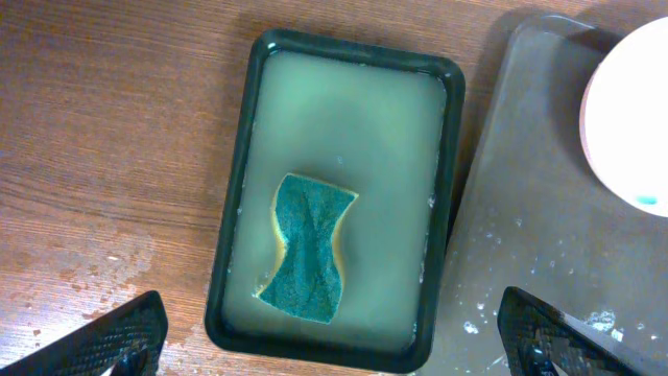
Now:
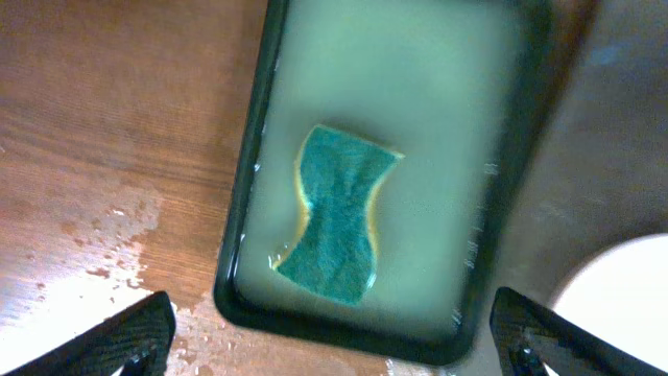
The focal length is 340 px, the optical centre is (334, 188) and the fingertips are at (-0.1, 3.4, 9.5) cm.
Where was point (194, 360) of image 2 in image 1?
out of view
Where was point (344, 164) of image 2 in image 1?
[312, 204]
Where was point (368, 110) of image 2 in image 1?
[329, 159]
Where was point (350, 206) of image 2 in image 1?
[319, 238]
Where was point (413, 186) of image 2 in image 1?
[369, 219]
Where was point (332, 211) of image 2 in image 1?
[304, 244]
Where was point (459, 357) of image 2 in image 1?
[421, 364]
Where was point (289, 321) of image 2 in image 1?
[272, 343]
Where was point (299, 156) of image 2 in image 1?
[274, 199]
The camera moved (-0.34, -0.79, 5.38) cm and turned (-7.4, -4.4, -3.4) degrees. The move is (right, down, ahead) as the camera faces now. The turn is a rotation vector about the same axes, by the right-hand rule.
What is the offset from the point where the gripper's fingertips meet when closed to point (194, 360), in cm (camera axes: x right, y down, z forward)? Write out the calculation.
Same point in image 1: out of view, so can't triangulate
Estimated depth ≈ 27.9 cm
Right of the camera ≈ -11.6 cm
Down from the camera ≈ 14.3 cm
Offset = (right, down, depth) − fingertips = (-11.6, 14.3, 27.9) − (-0.1, 3.4, 9.5) = (-11.5, 10.9, 18.4) cm
Would closing now pinch that exact spot? no
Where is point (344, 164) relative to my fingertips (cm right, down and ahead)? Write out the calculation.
Same point in image 1: (312, 204)
Lens distortion: small
With the camera's turn undone = (312, 204) rotated by (7.4, 4.4, 3.4) degrees = (339, 159)
Shift in x = 339 − 344 = -5 px, too small to triangulate
Estimated depth ≈ 23.9 cm
Right of the camera = (x − centre x) × depth / focal length = (344 − 334) × 23.9 / 340 = 0.7 cm
Down from the camera = (y − centre y) × depth / focal length = (164 − 188) × 23.9 / 340 = -1.7 cm
Offset = (right, down, depth) − fingertips = (0.7, -1.7, 23.9) − (-0.1, 3.4, 9.5) = (0.8, -5.1, 14.4) cm
Would closing now pinch that exact spot? no
